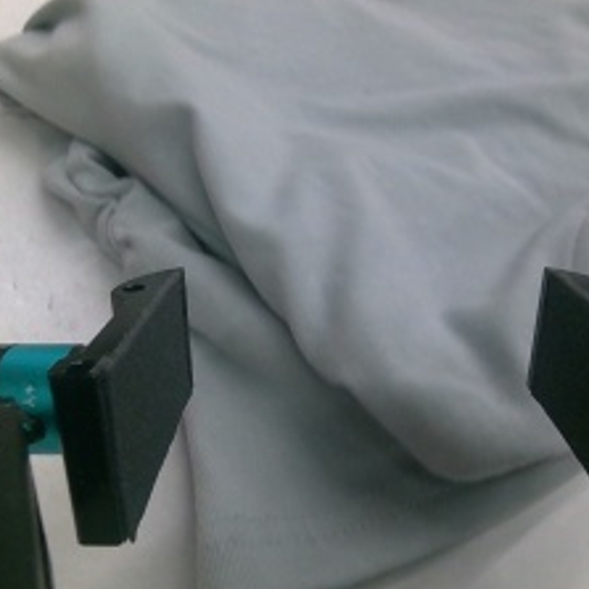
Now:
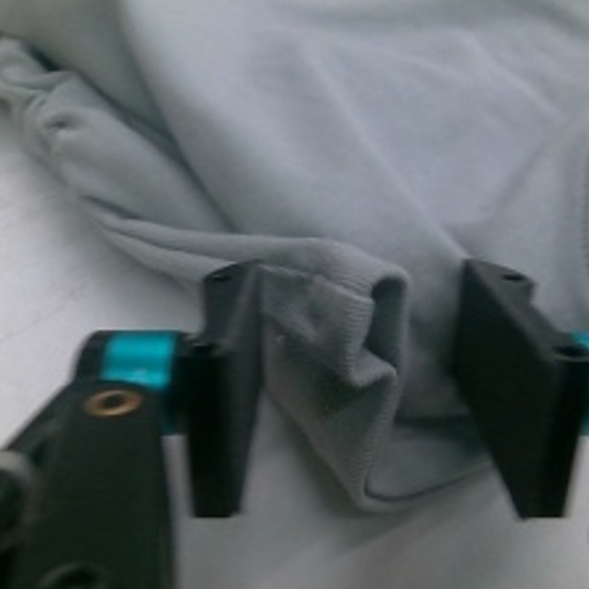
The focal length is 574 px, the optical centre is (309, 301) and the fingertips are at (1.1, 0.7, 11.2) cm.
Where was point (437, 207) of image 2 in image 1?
[452, 292]
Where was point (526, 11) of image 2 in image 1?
[516, 115]
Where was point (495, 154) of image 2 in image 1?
[497, 245]
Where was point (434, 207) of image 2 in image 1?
[450, 293]
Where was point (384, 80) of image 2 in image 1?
[405, 181]
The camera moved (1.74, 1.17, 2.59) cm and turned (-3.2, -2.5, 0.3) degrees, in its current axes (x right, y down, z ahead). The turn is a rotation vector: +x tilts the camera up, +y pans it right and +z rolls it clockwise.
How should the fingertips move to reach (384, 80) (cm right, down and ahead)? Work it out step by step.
Same point in image 1: (405, 181)
Lens distortion: small
Corrected for the turn = (405, 181) rotated by (3.2, 2.5, -0.3) degrees = (432, 145)
Shift in y = 145 − 80 = 65 px
Pixels from centre = 145 − 301 = -156 px
Depth = (focal length × move down − pixels from centre × move ahead) ÷ shift = (574 × 1.17 − (-156) × 2.59) ÷ 65 = (671.58 − (-404.04)) ÷ 65 = 1075.62 ÷ 65 = 16.5 cm
Right of the camera = (x − centre x) × depth ÷ focal length = (384 − 309) × 16.5 ÷ 574 = 2.2 cm
Down from the camera = (y − centre y) × depth ÷ focal length = (80 − 301) × 16.5 ÷ 574 = -6.4 cm
From the fingertips = (right, down, depth) − fingertips = (2.2, -6.4, 16.5) − (1.1, 0.7, 11.2) = (1.1, -7.1, 5.3) cm
Is that point where the fingertips would close? no
